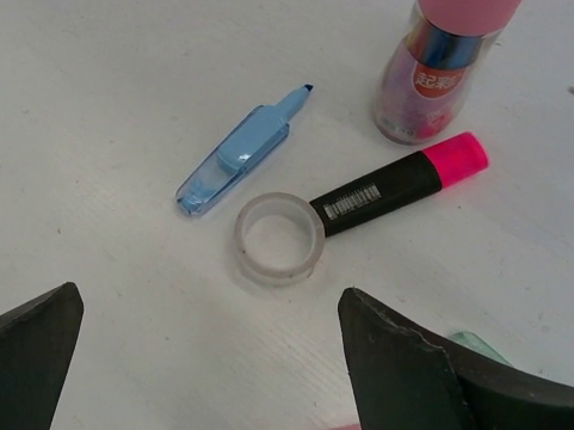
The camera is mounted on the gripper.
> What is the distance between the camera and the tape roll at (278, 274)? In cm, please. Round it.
Depth: 25 cm.
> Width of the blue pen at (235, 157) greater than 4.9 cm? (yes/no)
no
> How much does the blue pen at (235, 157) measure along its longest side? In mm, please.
Maybe 119 mm.
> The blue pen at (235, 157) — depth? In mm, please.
It's roughly 281 mm from the lens.
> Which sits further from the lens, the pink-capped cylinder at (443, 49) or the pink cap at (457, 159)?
Farther: the pink cap
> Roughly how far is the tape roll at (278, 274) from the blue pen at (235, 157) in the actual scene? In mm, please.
Looks like 77 mm.
